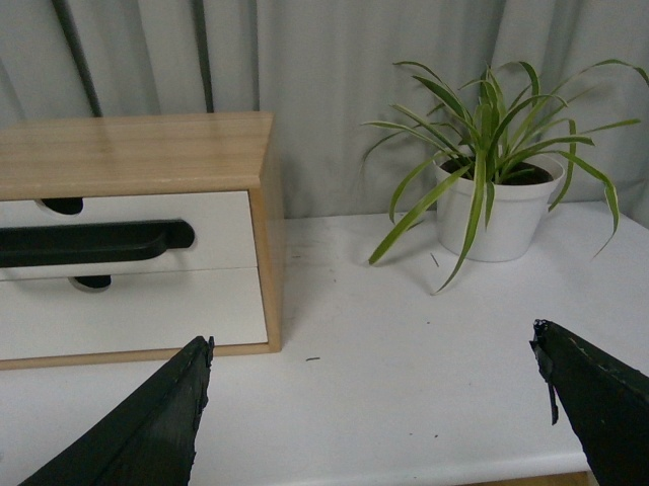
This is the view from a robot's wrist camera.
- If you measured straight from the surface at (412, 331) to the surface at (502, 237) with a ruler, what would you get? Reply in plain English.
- Estimated: 19.7 centimeters.
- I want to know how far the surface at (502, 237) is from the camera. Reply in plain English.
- Its depth is about 55.1 centimeters.
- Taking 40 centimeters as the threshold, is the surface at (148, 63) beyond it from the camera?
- yep
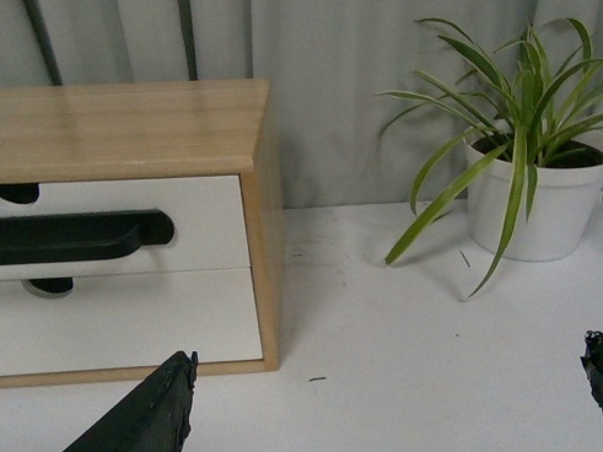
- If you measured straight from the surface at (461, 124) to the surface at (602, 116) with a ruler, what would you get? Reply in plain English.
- Estimated: 19.3 centimeters.
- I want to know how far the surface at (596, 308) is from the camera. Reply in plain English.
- Its depth is about 48.8 centimeters.
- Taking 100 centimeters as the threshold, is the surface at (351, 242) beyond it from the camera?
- nope
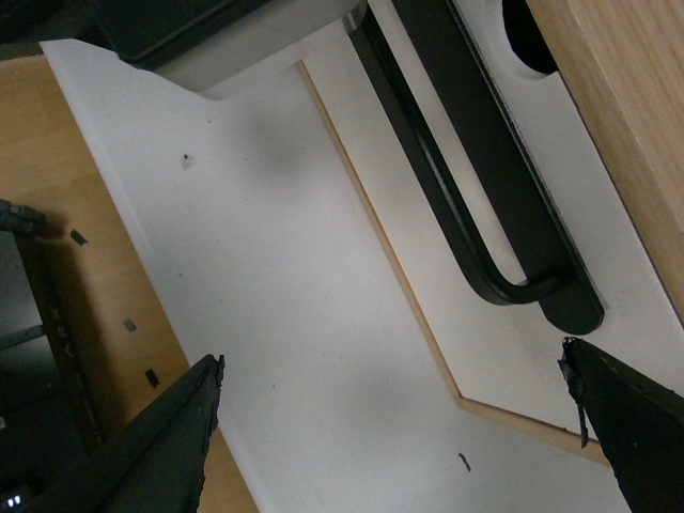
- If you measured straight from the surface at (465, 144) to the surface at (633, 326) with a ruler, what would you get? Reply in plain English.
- Estimated: 8.8 centimeters.
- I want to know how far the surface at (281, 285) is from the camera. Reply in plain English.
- Its depth is about 30.1 centimeters.
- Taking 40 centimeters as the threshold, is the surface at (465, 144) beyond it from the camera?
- nope
